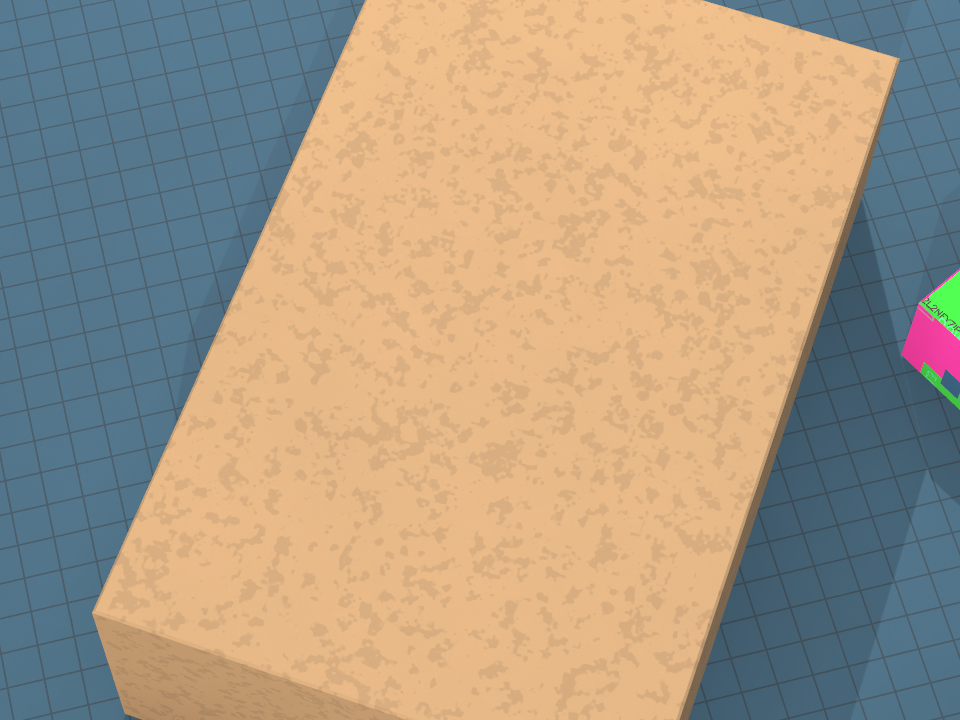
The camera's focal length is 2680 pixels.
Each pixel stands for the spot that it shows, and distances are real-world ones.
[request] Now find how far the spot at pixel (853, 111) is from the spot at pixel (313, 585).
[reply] 21.8 centimetres.
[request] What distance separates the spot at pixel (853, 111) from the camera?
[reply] 79.5 centimetres.
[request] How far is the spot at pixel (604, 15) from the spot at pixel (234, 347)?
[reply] 15.6 centimetres.
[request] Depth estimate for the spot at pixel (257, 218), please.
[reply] 87.3 centimetres.
